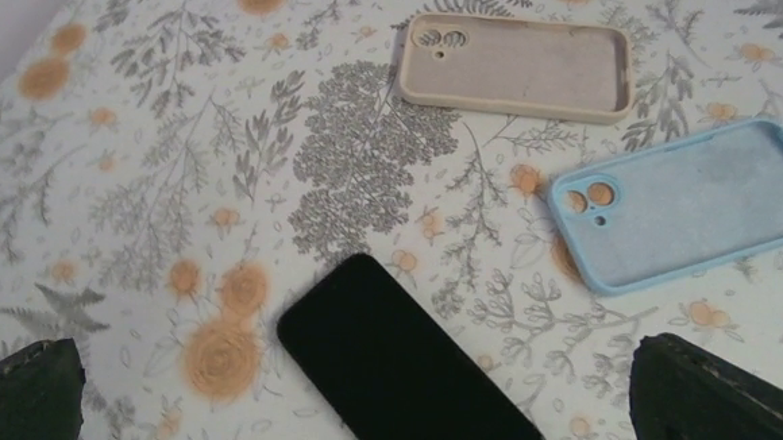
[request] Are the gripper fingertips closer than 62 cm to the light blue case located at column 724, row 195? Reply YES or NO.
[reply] YES
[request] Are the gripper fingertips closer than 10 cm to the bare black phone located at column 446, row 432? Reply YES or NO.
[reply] NO
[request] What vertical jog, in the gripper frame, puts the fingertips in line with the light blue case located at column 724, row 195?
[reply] 9.4 cm down
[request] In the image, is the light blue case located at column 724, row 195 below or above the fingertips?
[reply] above
